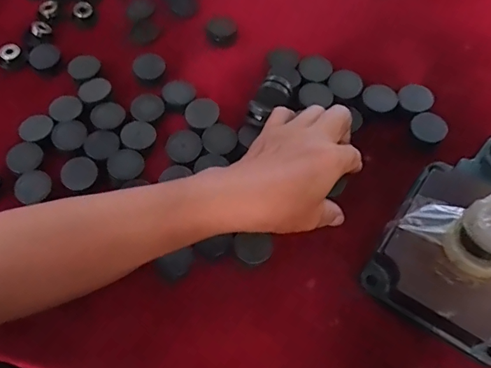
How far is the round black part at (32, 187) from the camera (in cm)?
39.8
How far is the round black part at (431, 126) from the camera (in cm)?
41.0
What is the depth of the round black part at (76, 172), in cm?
39.9
